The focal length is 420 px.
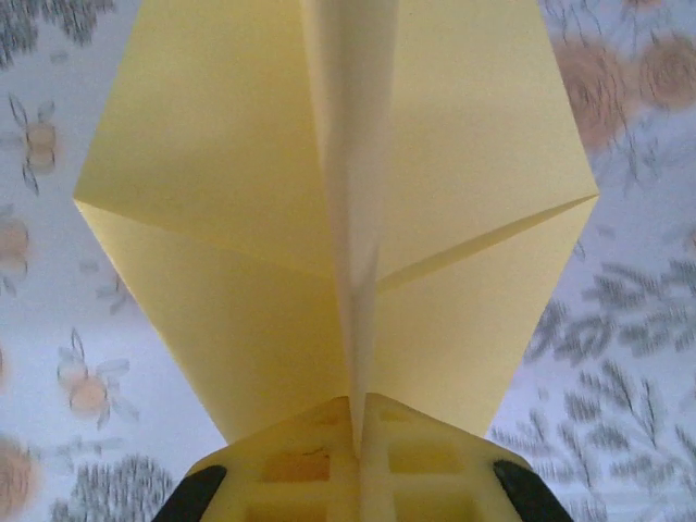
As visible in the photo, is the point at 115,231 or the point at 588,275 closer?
the point at 115,231

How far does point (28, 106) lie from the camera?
0.482ft

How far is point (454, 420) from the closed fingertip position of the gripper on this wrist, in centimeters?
2.2

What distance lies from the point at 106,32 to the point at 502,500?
0.182 m

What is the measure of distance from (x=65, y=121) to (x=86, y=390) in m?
0.095

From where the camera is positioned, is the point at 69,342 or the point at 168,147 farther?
the point at 69,342

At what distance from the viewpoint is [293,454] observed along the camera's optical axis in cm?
7.1

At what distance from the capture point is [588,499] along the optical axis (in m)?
0.162

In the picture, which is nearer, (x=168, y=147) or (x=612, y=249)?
(x=168, y=147)

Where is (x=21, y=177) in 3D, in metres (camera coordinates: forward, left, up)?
(0.146, 0.115, 0.029)

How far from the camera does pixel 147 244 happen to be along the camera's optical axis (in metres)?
0.083

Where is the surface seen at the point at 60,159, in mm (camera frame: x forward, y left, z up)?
(147, 102, 36)

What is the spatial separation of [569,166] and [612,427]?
128 mm

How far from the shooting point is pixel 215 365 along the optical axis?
0.092 metres

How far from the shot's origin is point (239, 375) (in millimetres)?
92

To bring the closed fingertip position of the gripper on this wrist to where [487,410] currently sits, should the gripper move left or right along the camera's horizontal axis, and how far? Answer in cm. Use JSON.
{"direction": "right", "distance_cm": 3.0}

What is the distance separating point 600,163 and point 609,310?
0.188ft

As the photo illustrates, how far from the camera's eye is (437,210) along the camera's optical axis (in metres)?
0.083

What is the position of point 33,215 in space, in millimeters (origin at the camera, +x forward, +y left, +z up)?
(146, 111, 16)

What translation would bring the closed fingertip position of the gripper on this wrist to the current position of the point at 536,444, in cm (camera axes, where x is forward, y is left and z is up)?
(6.6, -6.9, -3.5)

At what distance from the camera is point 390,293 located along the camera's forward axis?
8.1 centimetres

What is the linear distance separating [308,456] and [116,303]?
110 mm

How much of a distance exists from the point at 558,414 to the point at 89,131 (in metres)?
0.202

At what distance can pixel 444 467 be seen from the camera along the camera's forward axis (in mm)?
70

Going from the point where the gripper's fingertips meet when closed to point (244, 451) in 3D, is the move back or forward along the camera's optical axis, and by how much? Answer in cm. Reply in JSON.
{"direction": "back", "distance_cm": 2.6}
